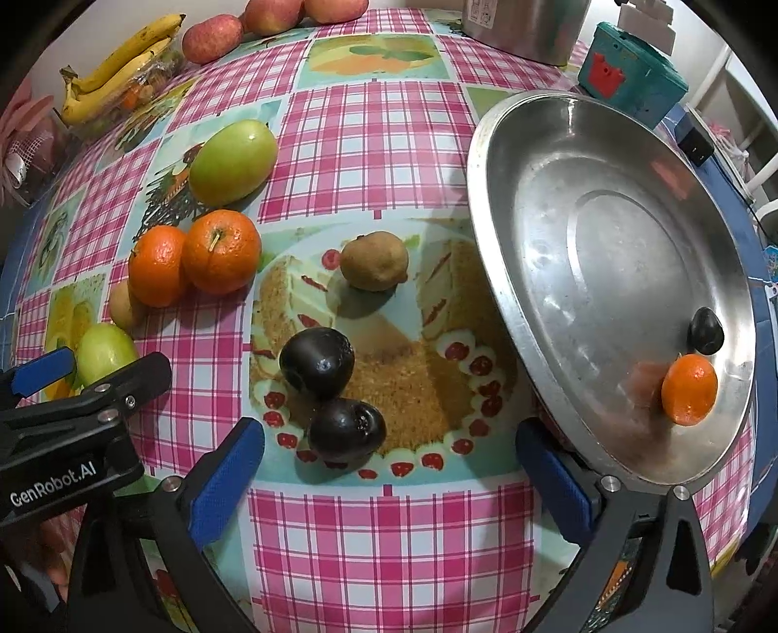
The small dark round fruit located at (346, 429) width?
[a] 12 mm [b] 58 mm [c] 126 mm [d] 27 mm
[d] 27 mm
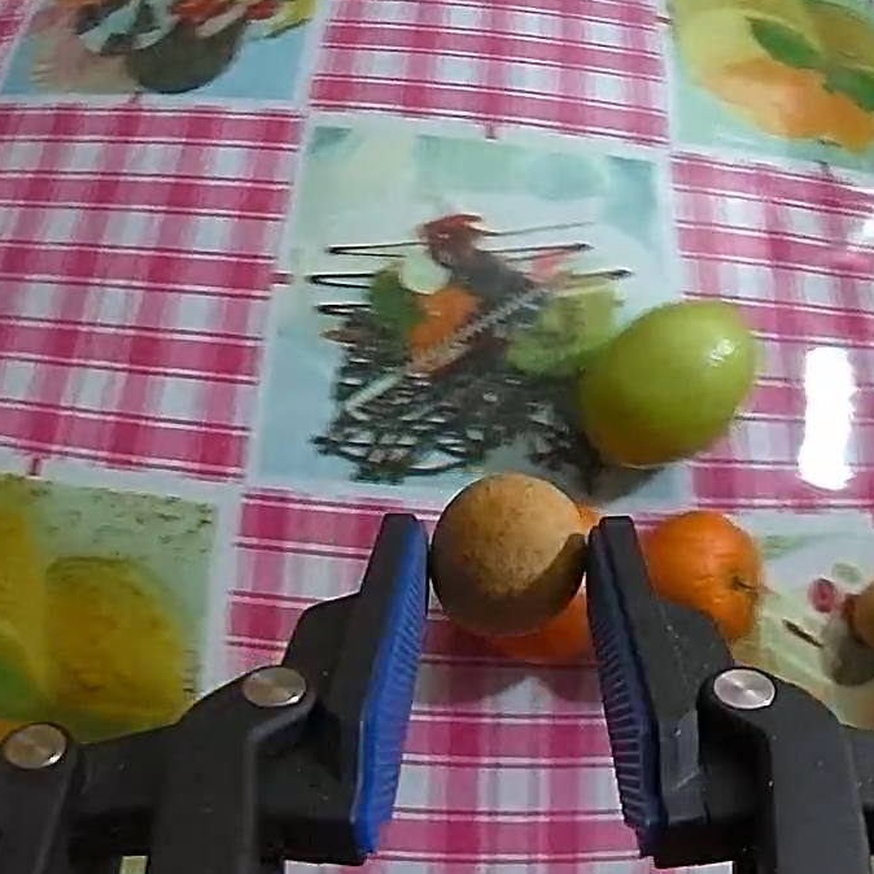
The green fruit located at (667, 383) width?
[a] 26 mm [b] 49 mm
[b] 49 mm
